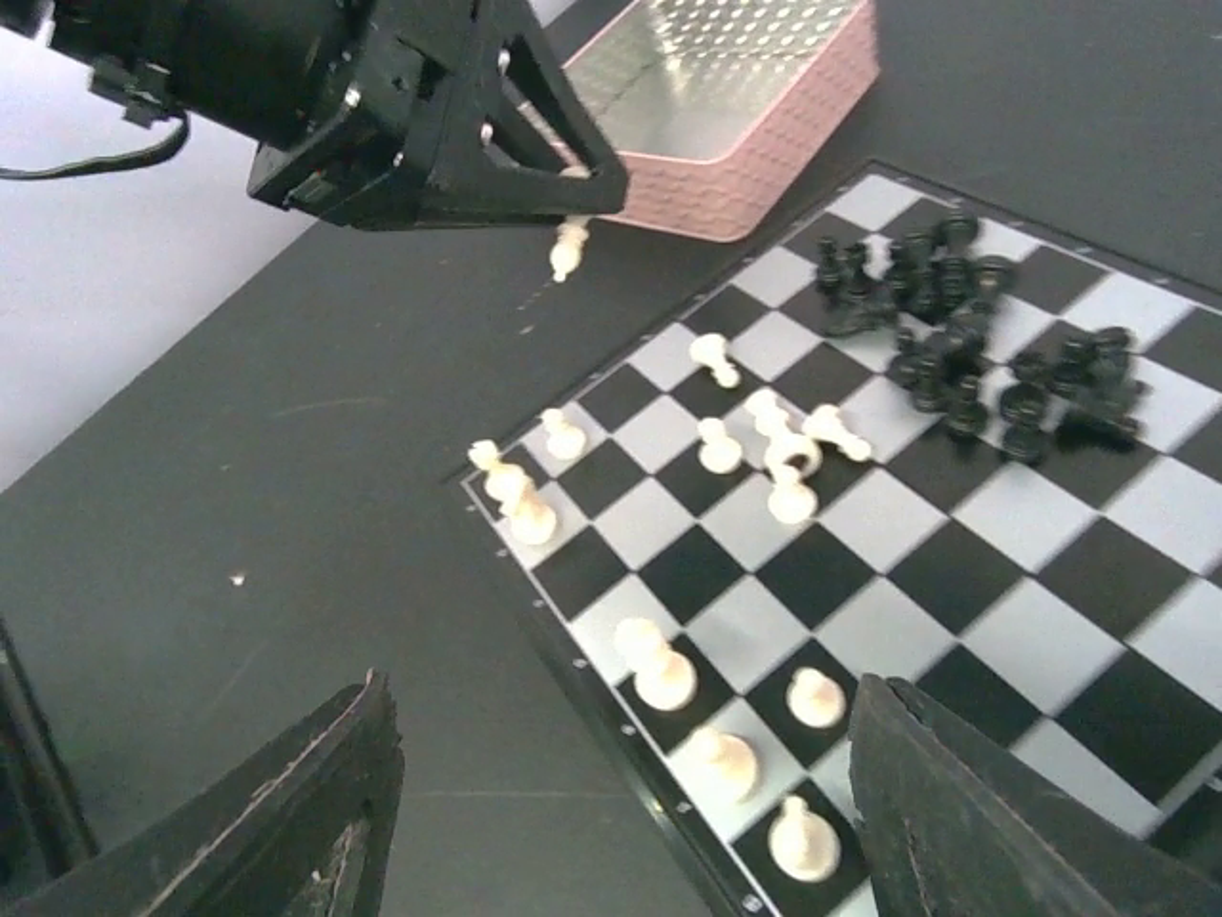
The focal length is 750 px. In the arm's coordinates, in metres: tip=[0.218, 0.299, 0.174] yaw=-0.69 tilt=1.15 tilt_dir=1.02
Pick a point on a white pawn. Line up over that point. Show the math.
White pawn: pixel (804, 845)
Spot straight below the gripper: (784, 901)
Offset right in the picture ≈ 0.009 m
Offset up in the picture ≈ 0.009 m
Picture right, in the arm's axes = (cos(yaw), sin(yaw)) = (cos(-0.69), sin(-0.69)) = (0.771, -0.637)
Picture up, in the arm's axes = (-sin(yaw), cos(yaw)) = (0.637, 0.771)
Move = offset right × picture right + offset up × picture up = 0.009 × (0.771, -0.637) + 0.009 × (0.637, 0.771) = (0.013, 0.001) m
Goal = tip + move = (0.218, 0.299) + (0.013, 0.001) = (0.231, 0.300) m
Distance to move = √(0.013² + 0.001²) = 0.013 m
Already lined up (within 0.02 m)? 0.013 < 0.02, so yes
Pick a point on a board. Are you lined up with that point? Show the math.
Board: pixel (1045, 597)
Spot straight below the gripper: (784, 901)
Offset right in the picture ≈ 0.092 m
Offset up in the picture ≈ 0.079 m
Picture right, in the arm's axes = (cos(yaw), sin(yaw)) = (cos(-0.69), sin(-0.69)) = (0.771, -0.637)
Picture up, in the arm's axes = (-sin(yaw), cos(yaw)) = (0.637, 0.771)
Move = offset right × picture right + offset up × picture up = 0.092 × (0.771, -0.637) + 0.079 × (0.637, 0.771) = (0.121, 0.002) m
Goal = tip + move = (0.218, 0.299) + (0.121, 0.002) = (0.339, 0.301) m
Distance to move = √(0.121² + 0.002²) = 0.121 m
Lined up (within 0.02 m)? 0.121 ≥ 0.02, so no
